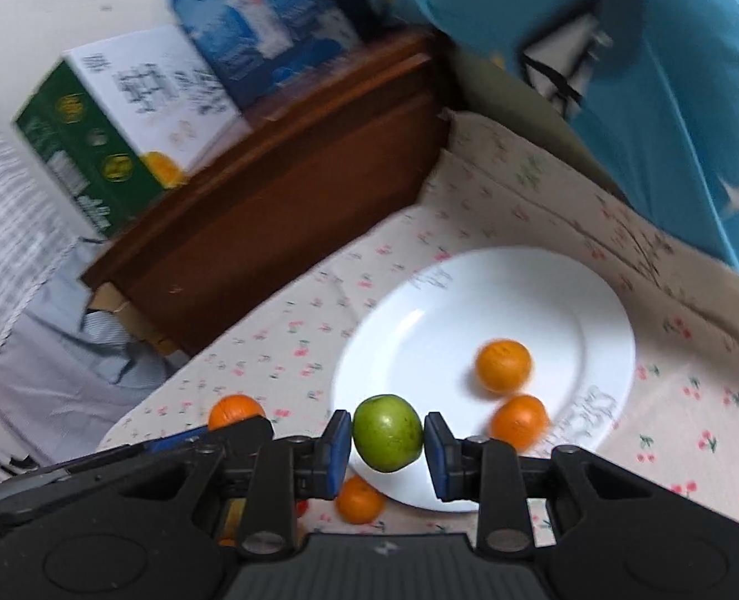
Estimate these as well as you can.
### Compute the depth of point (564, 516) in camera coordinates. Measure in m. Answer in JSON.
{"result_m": 0.069}

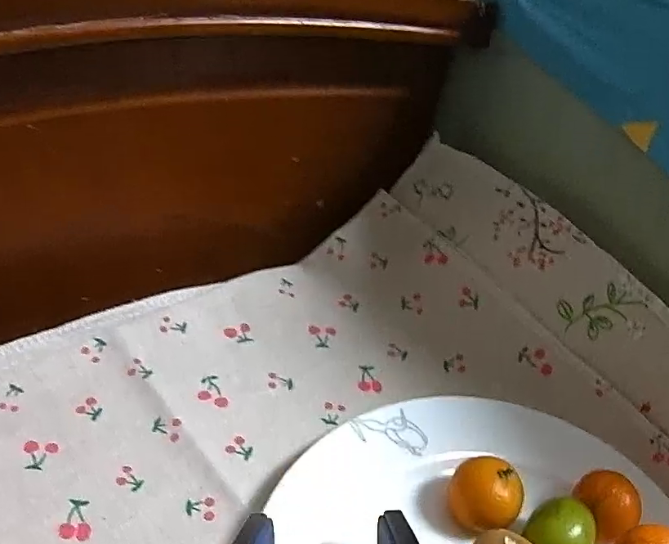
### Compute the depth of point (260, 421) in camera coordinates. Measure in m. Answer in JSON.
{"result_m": 0.259}

